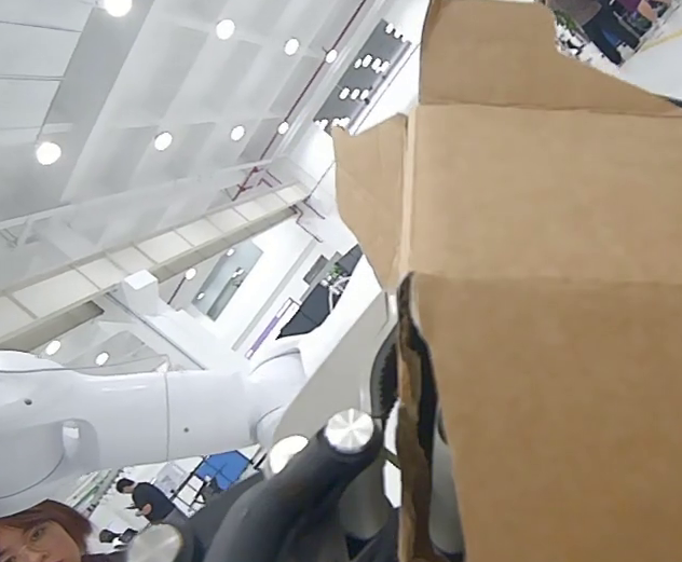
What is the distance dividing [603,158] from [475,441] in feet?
0.259

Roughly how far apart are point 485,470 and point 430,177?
0.064 m

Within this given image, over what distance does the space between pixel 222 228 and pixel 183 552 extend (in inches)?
281.27

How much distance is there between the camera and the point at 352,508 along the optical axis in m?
0.084

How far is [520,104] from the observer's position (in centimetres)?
13.2

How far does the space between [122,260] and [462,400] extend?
6907 millimetres

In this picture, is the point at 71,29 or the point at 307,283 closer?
the point at 71,29

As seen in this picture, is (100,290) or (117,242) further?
(117,242)

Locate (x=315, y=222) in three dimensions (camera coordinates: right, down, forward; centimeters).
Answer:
(-31.5, -76.0, 655.9)

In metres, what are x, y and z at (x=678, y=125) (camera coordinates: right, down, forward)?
(0.086, -0.041, 0.119)

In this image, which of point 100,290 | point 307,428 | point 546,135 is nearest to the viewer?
point 307,428

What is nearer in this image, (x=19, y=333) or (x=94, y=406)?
(x=94, y=406)

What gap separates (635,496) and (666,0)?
450.4 centimetres

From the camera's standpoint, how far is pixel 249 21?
6.007 metres

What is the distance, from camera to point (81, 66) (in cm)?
490.7

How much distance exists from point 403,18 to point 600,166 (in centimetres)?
743.7

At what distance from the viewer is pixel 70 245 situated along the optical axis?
241.46 inches

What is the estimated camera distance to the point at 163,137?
244.27 inches

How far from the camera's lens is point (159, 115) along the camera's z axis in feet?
19.363

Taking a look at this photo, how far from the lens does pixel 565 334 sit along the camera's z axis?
0.224ft

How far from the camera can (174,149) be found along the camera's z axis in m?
6.537

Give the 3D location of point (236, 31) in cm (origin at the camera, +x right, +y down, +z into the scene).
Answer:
(-116.6, -281.4, 596.0)

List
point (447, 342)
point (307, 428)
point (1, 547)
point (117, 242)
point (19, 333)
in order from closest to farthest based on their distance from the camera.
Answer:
1. point (447, 342)
2. point (307, 428)
3. point (1, 547)
4. point (19, 333)
5. point (117, 242)
